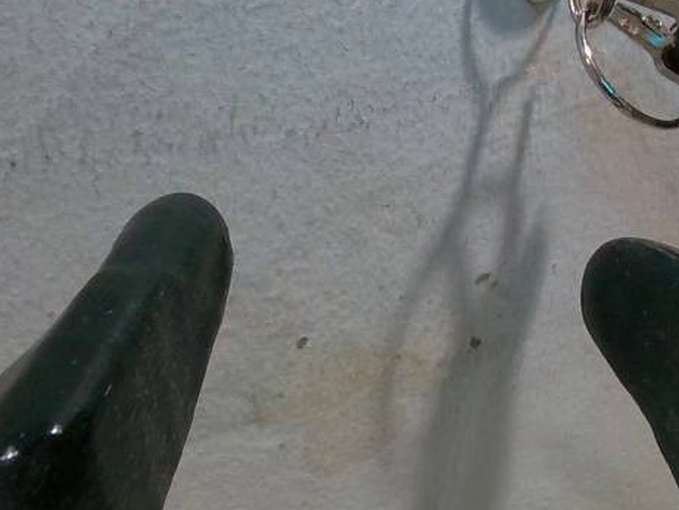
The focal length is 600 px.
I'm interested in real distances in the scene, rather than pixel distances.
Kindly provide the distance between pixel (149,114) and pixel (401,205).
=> 78mm
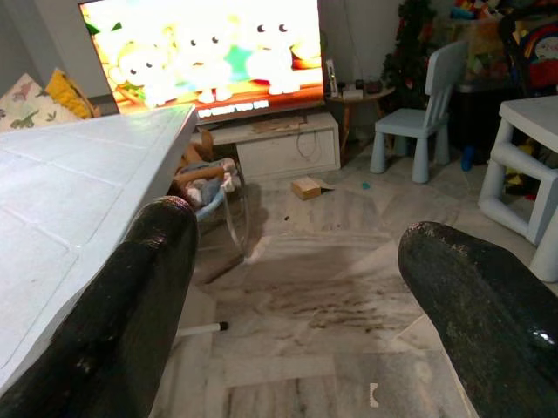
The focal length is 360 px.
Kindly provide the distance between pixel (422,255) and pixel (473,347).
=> 25mm
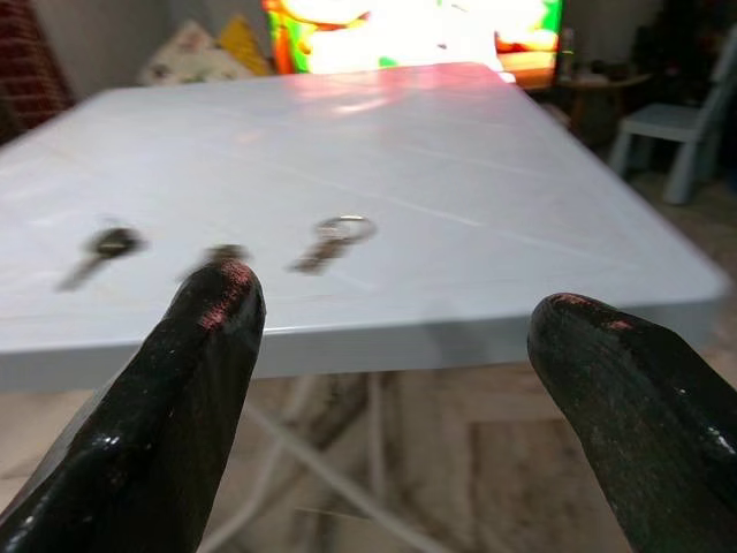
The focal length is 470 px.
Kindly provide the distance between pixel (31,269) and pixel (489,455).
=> 874mm
